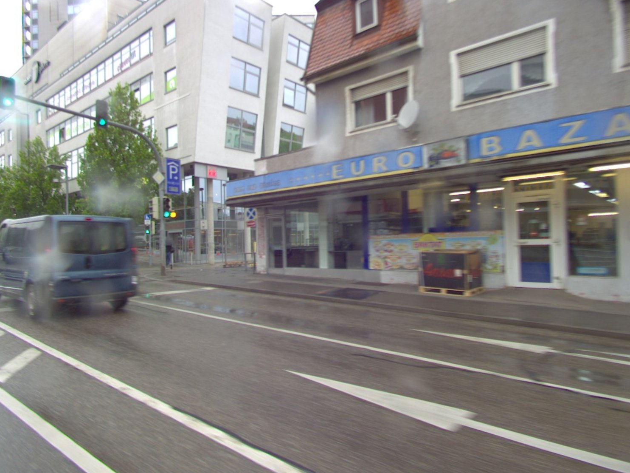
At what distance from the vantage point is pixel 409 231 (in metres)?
14.0

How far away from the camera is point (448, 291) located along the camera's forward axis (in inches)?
403

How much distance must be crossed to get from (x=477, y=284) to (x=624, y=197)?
129 inches

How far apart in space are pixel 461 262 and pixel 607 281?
2753mm

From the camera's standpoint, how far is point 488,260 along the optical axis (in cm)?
1075

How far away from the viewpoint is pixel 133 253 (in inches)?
296

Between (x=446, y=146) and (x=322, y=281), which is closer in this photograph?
(x=446, y=146)

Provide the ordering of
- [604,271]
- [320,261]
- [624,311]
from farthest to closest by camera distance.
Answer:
[320,261], [604,271], [624,311]

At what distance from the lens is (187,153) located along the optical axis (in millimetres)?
29808

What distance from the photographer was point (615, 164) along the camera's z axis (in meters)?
8.68

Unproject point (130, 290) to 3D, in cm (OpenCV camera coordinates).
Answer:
(-336, 95, 747)

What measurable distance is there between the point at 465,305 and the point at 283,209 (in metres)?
9.18

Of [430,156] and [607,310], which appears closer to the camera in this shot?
[607,310]

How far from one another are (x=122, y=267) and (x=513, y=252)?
8.64m

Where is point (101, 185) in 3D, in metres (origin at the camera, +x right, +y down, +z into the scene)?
(-14.03, -3.27, 26.73)

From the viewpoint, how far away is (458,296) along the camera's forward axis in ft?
32.6

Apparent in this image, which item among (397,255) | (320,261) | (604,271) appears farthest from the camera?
(320,261)

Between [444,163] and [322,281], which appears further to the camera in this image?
[322,281]

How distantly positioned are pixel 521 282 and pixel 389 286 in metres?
3.14

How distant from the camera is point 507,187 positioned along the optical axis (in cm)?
1045

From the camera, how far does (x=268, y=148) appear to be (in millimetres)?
35689

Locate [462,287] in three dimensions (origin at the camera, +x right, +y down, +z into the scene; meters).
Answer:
(3.38, 1.13, 10.09)

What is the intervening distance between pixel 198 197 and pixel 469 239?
24.7 meters
